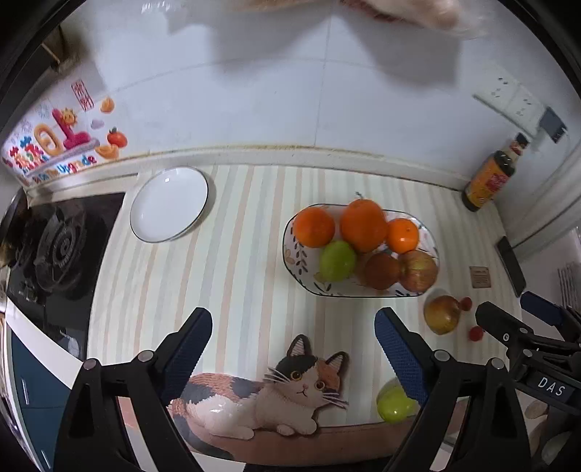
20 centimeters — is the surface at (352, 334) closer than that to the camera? Nope
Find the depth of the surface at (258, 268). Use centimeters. 35.3 centimeters
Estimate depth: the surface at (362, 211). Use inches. 12.2 inches
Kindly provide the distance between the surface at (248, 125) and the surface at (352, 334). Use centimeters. 39.8 centimeters
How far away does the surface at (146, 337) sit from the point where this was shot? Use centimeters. 29.6 centimeters
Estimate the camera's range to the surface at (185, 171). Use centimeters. 40.2 centimeters
